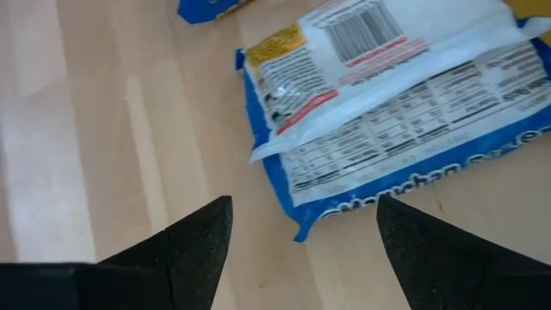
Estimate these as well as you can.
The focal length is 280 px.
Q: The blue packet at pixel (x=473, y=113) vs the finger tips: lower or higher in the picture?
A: Higher.
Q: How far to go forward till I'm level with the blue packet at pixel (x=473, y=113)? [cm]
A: Approx. 1.8 cm.
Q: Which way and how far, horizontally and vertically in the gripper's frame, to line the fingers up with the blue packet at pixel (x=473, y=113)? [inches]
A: Right by 2.8 in, then up by 1.3 in.
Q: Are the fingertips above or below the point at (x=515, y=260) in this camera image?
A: Above.
